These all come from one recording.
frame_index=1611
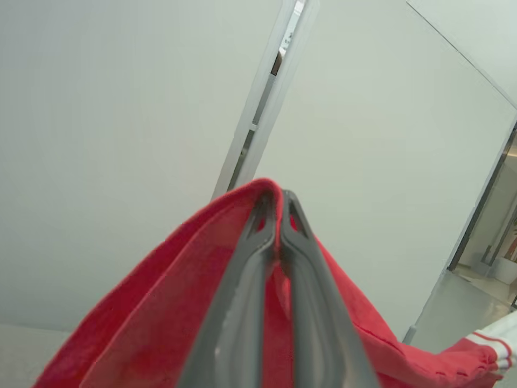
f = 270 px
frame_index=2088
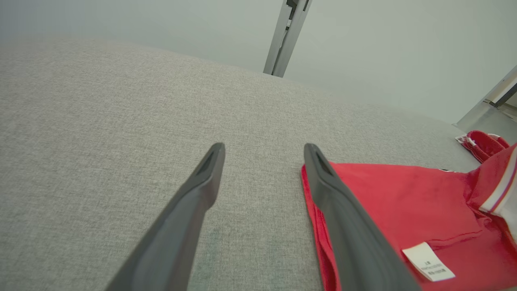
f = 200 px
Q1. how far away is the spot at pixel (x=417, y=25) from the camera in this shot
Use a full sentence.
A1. Along the camera's viewing axis, the spot at pixel (x=417, y=25) is 638 mm out.

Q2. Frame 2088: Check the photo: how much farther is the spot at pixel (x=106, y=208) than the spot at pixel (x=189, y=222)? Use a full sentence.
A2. The distance from the camera to the spot at pixel (x=106, y=208) exceeds that to the spot at pixel (x=189, y=222) by 73 mm.

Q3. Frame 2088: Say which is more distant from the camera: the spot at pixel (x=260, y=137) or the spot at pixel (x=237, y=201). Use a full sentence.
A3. Of the pair the spot at pixel (x=260, y=137) and the spot at pixel (x=237, y=201), the one farther out is the spot at pixel (x=260, y=137).

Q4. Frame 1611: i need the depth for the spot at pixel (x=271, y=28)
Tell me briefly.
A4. The depth of the spot at pixel (x=271, y=28) is 591 mm.

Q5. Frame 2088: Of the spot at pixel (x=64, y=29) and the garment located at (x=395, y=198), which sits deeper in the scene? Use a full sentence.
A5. In terms of distance to the camera, between the spot at pixel (x=64, y=29) and the garment located at (x=395, y=198) the larger belongs to the spot at pixel (x=64, y=29).

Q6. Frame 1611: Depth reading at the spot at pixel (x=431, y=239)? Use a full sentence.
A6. The distance between the lens and the spot at pixel (x=431, y=239) is 1001 mm.

